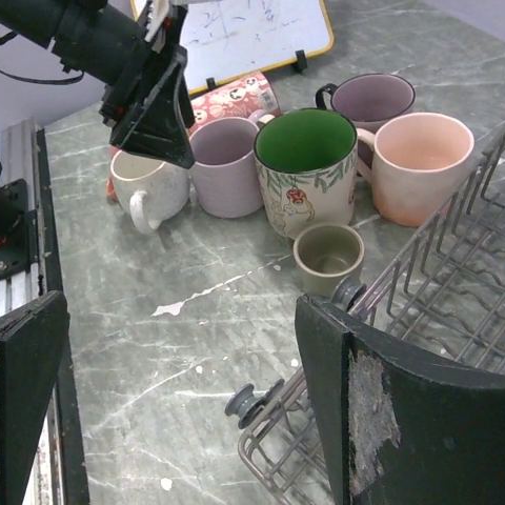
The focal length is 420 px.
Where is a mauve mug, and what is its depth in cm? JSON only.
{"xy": [370, 99], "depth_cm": 50.3}
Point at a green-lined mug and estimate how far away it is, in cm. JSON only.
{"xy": [305, 146], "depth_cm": 47.6}
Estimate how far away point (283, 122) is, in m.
0.45
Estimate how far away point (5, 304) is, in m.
0.54
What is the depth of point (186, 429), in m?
0.39
